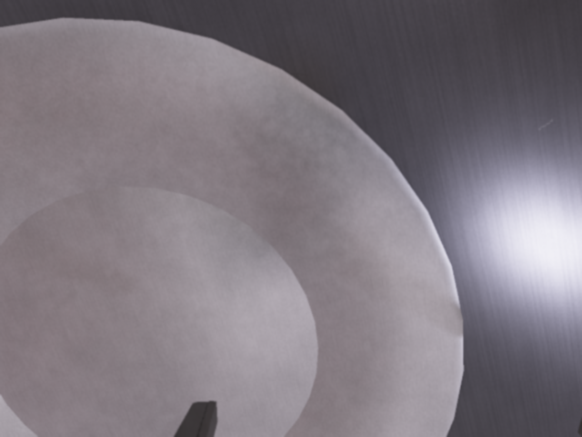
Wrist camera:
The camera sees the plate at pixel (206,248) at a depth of 14.1 cm.
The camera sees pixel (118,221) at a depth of 13.9 cm.
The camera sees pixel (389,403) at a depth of 14.8 cm.
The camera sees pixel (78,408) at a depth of 16.3 cm.
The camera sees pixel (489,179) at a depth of 13.7 cm.
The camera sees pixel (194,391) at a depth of 15.9 cm.
